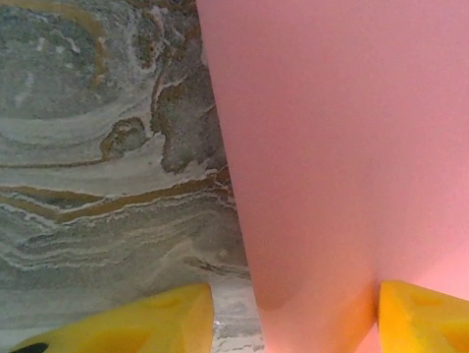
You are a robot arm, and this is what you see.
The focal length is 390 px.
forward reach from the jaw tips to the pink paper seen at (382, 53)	2cm
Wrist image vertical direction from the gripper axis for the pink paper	up
